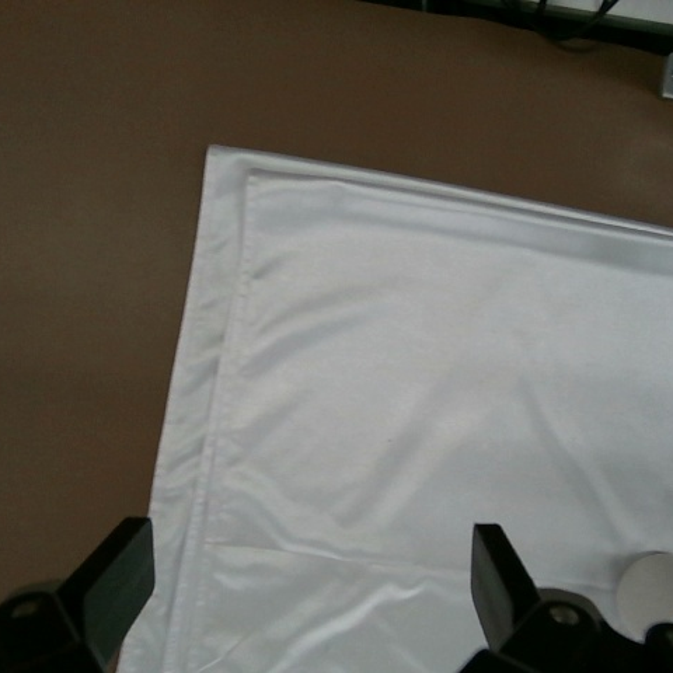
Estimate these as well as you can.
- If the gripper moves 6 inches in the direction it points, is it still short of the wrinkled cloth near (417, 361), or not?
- Yes.
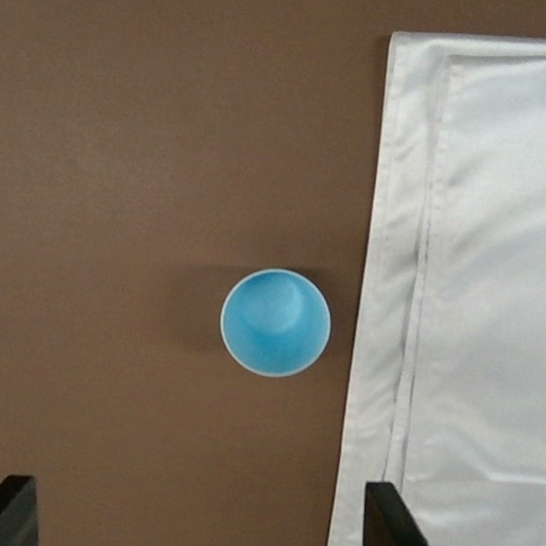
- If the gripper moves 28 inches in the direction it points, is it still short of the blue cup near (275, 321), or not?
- No.
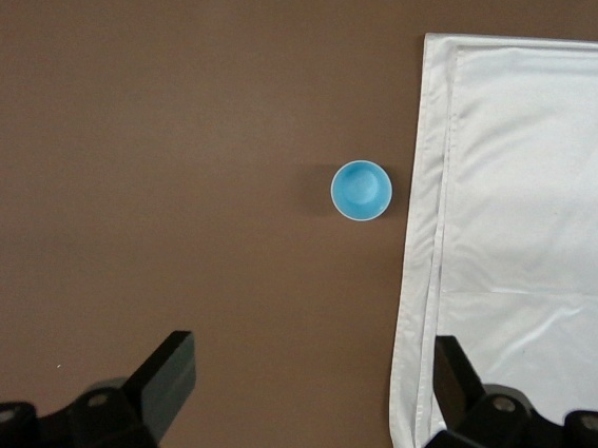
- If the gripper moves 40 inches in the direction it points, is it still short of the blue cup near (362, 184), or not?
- No.
